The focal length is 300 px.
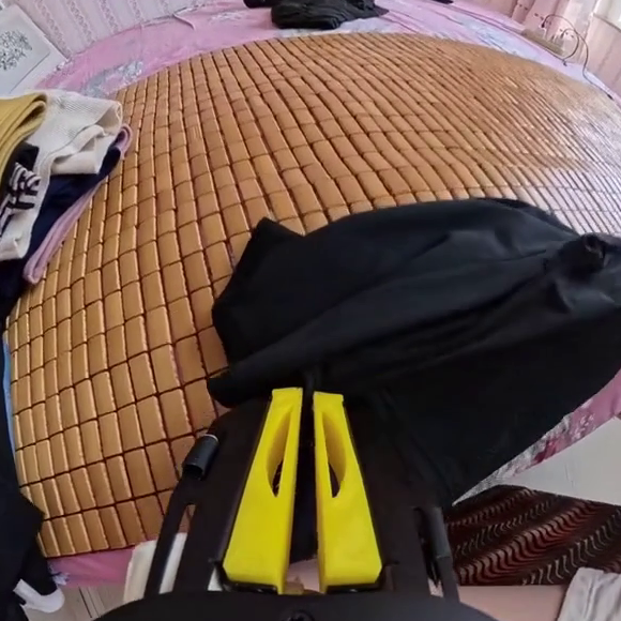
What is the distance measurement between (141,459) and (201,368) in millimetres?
97

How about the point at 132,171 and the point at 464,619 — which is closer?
the point at 464,619

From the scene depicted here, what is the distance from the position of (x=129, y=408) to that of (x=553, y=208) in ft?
1.767

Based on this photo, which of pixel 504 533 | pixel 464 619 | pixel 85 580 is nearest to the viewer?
pixel 464 619

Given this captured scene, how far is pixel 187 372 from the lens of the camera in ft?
0.795

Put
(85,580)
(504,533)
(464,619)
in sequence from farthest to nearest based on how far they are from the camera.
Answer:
1. (504,533)
2. (85,580)
3. (464,619)

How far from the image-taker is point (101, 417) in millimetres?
230

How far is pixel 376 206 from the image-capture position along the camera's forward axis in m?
0.301

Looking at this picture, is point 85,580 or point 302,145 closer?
point 85,580

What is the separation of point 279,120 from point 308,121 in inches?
1.53

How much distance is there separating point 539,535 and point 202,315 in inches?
21.91

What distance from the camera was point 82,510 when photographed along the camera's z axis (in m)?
0.193

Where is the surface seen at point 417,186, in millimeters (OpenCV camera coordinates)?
(114, -140, 315)

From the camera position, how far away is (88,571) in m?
0.173

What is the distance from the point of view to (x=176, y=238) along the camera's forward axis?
302 mm

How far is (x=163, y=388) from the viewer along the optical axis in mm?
238

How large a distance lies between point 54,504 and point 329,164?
0.472 meters

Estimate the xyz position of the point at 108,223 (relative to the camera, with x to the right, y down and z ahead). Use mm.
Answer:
(-247, -122, 328)

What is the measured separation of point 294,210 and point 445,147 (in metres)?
0.237

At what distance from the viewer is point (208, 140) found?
1.230 ft

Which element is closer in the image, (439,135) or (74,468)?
(74,468)

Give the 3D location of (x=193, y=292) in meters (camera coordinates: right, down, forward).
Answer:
(-0.109, -0.020, 0.274)

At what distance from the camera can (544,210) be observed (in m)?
0.315
